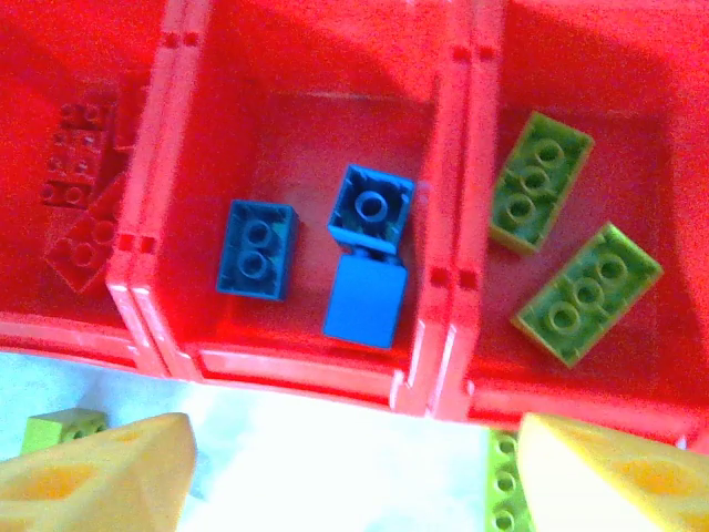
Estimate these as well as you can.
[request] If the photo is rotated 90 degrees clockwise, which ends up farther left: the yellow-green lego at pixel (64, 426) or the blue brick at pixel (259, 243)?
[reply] The yellow-green lego
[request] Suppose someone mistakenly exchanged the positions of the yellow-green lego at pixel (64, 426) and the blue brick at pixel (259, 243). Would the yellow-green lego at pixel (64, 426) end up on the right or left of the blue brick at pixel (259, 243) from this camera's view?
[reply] Right
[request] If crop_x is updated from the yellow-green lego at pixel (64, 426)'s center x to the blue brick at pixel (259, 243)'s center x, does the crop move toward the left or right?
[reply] Right
